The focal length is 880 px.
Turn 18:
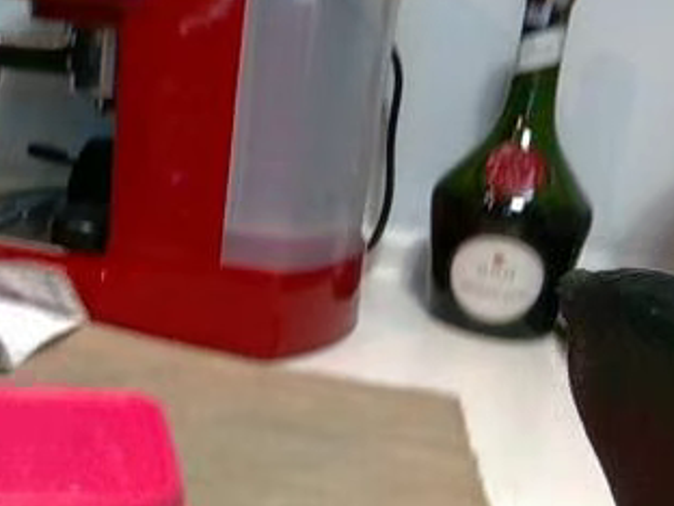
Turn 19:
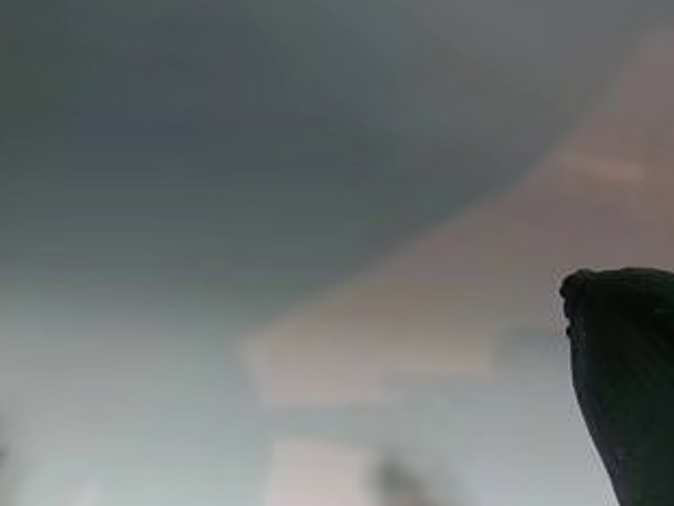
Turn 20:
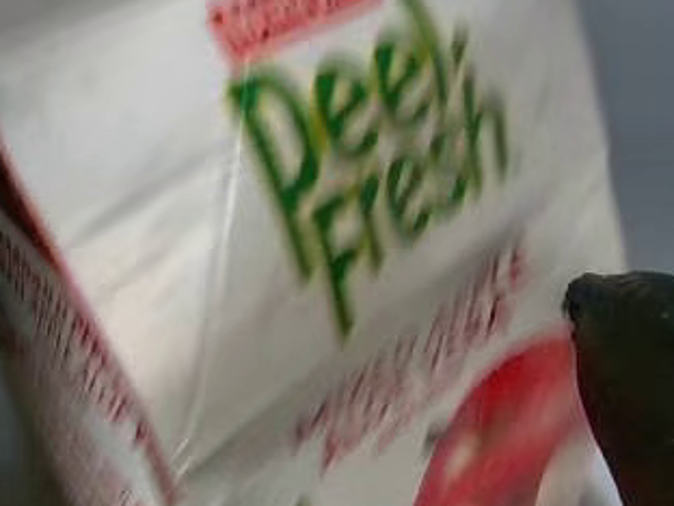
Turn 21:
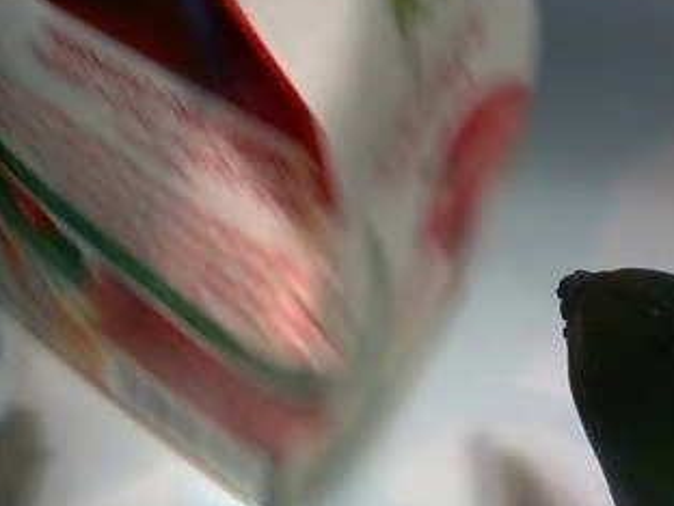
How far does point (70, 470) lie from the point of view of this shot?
Roughly 134 millimetres

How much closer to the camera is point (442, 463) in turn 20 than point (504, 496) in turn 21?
37 millimetres

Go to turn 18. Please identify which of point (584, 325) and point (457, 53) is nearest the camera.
Point (584, 325)

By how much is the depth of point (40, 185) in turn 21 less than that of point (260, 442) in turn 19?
52 millimetres

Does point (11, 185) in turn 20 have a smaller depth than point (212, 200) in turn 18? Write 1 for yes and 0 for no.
1

